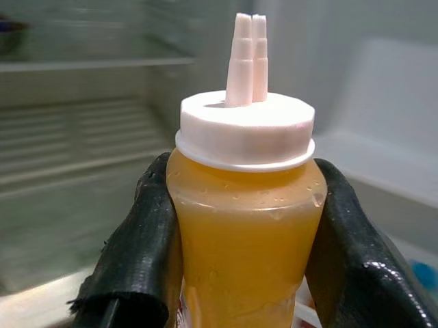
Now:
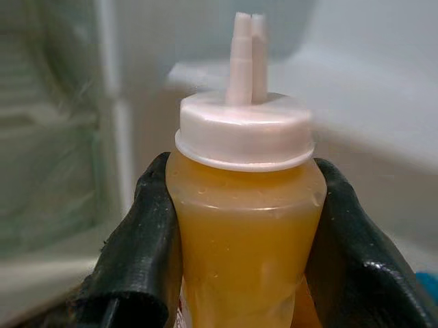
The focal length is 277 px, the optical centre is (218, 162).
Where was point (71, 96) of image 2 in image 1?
hidden
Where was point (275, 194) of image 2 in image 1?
moved
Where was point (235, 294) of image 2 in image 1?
moved
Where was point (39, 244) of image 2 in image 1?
hidden
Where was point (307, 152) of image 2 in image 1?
on the gripper
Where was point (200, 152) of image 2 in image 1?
moved
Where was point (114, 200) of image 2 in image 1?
hidden
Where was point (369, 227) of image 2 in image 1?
on the gripper
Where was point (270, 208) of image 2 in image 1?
moved
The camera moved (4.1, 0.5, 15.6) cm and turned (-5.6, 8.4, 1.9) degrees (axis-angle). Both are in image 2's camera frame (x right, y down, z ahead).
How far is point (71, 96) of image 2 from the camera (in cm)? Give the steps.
Match in image 1: hidden, so can't triangulate
Depth by eye ≈ 34.0 cm
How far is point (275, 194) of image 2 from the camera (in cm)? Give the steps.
Match in image 1: it moved, so can't triangulate
Depth by eye ≈ 6.0 cm
